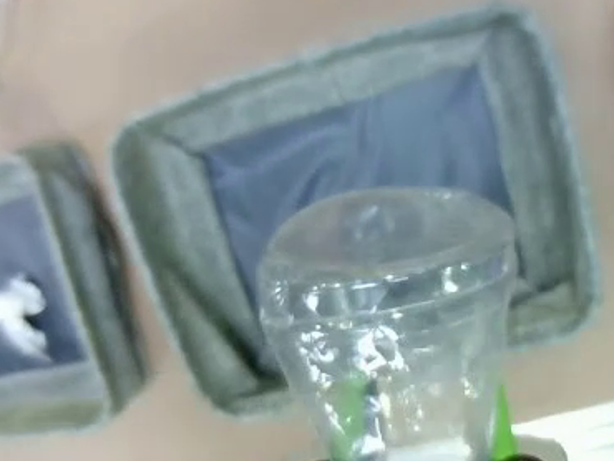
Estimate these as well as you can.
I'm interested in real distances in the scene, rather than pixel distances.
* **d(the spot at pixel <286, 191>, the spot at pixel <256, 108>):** 0.064 metres.
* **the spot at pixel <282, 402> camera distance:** 0.408 metres.
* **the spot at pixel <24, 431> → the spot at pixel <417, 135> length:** 0.404 metres.
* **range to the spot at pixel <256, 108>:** 0.432 metres.
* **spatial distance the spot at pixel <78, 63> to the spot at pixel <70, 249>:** 0.155 metres.
